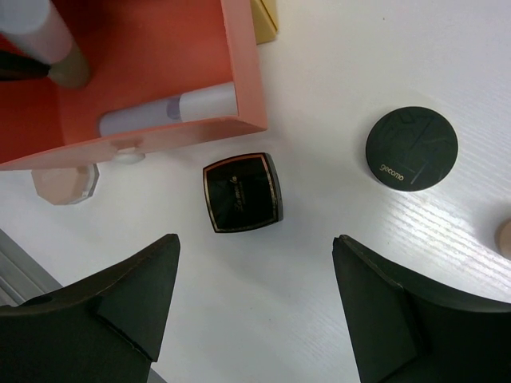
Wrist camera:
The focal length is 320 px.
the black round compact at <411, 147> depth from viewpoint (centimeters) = 23
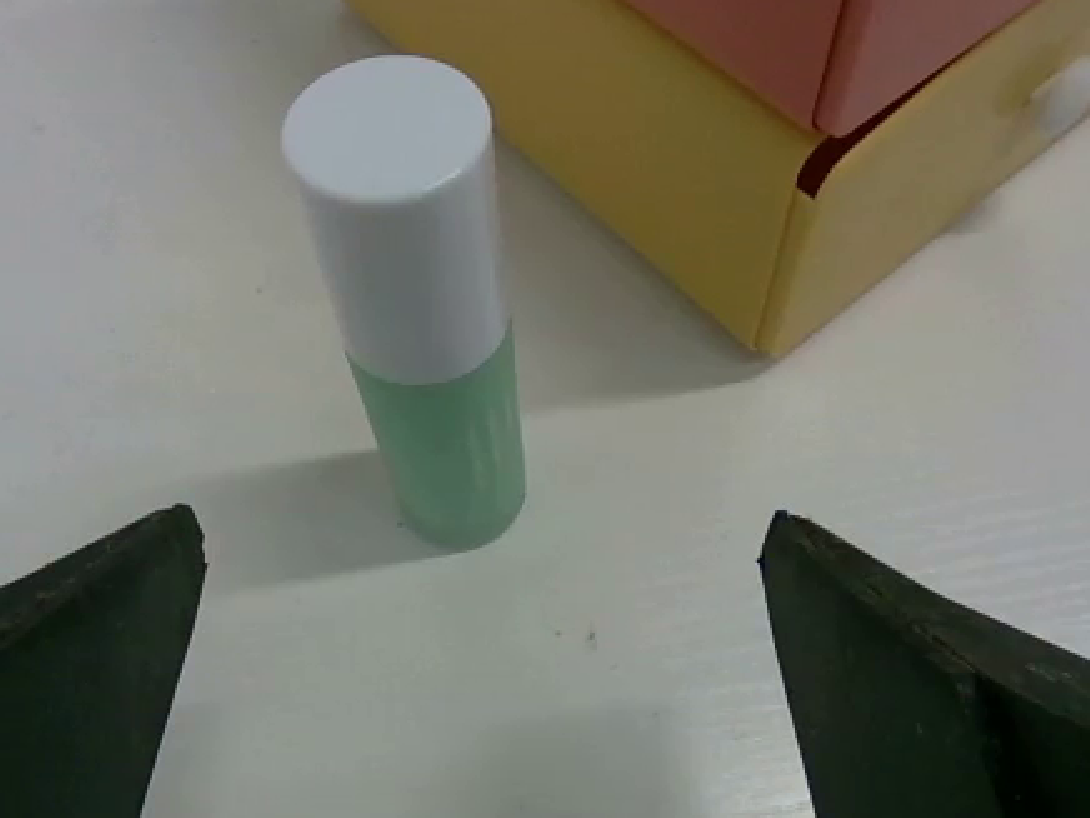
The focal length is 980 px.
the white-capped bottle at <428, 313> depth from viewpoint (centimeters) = 15
